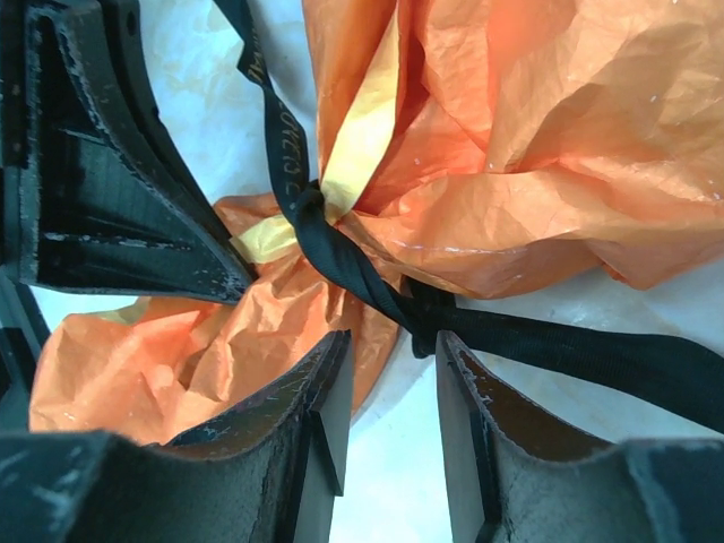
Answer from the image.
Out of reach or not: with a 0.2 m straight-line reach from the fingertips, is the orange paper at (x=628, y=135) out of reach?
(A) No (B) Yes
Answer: (A) No
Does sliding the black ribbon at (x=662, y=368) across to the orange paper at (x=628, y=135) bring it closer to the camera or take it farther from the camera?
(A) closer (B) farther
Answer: (A) closer
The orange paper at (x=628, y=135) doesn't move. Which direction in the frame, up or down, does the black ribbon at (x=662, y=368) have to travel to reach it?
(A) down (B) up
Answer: (B) up
